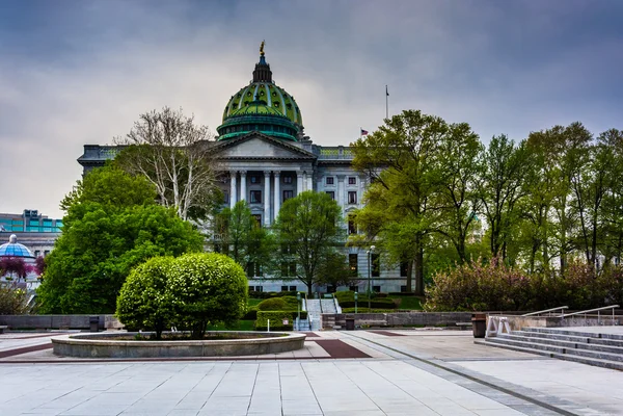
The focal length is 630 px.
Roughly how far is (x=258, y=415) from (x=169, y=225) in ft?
122

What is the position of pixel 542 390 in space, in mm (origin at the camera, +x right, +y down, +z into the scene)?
(4556, 3594, 12484)

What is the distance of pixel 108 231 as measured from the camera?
45500 mm

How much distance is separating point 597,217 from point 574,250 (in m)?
6.08

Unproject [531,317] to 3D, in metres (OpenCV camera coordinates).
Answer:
(8.85, 4.42, 25.52)

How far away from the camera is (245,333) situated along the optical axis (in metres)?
25.3

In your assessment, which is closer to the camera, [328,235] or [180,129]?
[180,129]

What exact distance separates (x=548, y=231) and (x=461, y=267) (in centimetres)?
1138

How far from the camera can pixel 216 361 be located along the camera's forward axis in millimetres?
18656

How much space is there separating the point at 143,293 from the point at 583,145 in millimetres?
47594

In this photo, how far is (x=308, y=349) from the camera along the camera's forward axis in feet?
74.4

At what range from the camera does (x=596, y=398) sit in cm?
1152

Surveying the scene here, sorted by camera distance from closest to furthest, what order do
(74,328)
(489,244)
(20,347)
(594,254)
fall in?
1. (20,347)
2. (74,328)
3. (594,254)
4. (489,244)

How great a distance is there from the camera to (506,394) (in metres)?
12.2

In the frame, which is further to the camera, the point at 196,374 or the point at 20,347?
the point at 20,347

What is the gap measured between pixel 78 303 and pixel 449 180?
29.8m

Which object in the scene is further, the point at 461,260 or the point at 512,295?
the point at 461,260

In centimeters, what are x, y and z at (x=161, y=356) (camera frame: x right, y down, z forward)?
(-467, 460, 1969)

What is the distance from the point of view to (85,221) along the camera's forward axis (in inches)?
1768

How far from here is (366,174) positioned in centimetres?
6275

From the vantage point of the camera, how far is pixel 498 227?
5031 centimetres

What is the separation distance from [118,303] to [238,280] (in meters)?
4.07

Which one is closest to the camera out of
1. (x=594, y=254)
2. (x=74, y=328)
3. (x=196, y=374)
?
(x=196, y=374)
